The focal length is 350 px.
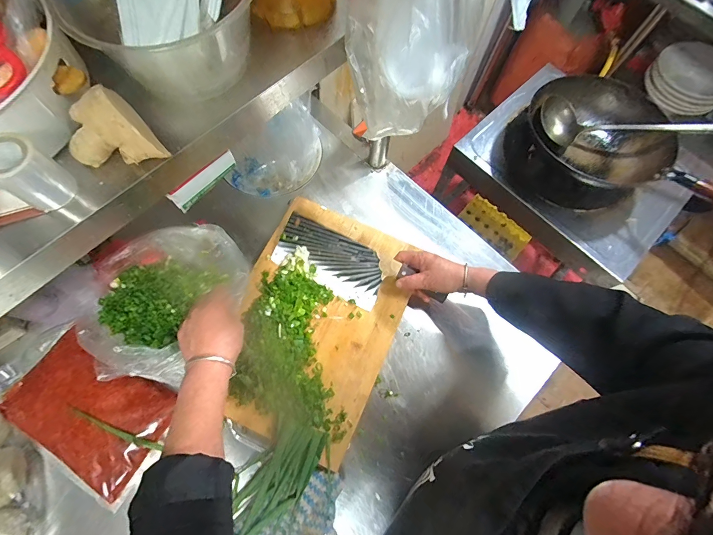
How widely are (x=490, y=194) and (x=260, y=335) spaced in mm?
709

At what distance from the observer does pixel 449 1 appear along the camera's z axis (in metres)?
0.307

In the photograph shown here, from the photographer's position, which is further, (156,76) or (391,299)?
(391,299)

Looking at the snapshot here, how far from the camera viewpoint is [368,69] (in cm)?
34.8

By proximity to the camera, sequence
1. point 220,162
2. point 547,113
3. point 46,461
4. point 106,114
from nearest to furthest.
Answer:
point 106,114 < point 220,162 < point 46,461 < point 547,113

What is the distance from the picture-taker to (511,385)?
66.4 cm

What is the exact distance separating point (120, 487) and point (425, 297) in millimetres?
556

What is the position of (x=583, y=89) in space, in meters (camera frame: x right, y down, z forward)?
(0.561, -0.440, 0.863)

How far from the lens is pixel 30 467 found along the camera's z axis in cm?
52.8

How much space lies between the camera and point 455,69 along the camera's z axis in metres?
0.350

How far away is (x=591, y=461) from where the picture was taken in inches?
9.79

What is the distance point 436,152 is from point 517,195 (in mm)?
824

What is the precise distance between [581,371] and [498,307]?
5.03 inches

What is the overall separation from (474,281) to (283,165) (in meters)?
0.374

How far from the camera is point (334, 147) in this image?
77.9cm

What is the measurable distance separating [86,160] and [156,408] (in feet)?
1.373

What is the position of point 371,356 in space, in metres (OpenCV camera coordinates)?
(0.026, 0.150, 0.589)

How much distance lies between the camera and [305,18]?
38.1 centimetres

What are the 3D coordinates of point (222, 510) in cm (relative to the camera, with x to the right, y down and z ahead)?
(-13.0, 23.6, 33.9)

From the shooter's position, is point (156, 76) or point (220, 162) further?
point (220, 162)

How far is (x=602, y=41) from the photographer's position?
46.12 inches

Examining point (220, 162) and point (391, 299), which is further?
point (391, 299)

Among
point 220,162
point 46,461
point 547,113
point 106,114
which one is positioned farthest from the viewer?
point 547,113
